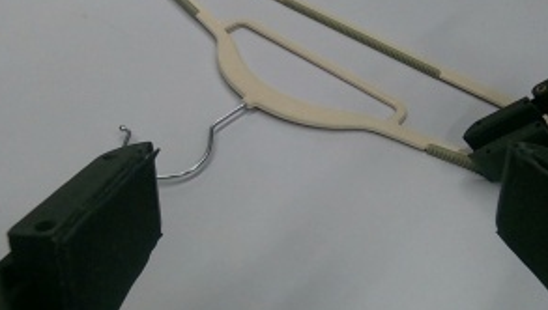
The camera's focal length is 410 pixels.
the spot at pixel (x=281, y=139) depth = 0.238 m
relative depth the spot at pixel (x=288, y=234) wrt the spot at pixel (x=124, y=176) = 0.114 m
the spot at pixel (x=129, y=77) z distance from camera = 0.268 m
